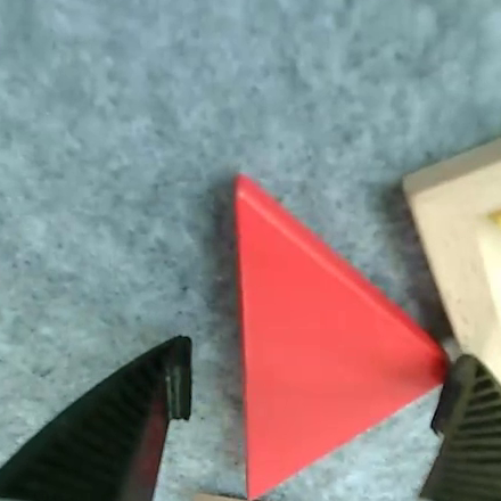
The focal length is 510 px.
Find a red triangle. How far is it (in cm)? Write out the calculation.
Position in the image: (336, 358)
Endpoints: (243, 337), (422, 330)
Size in the image = sqrt((422 - 243)**2 + (337 - 330)**2) = 179 px
Real size ~ 3.9 cm
Distance from the camera = focal length * real size / size in the image = 510 * 3.9 / 179 = 11.1 cm
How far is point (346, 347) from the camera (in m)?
0.108
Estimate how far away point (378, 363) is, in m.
0.110
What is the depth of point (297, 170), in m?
0.096
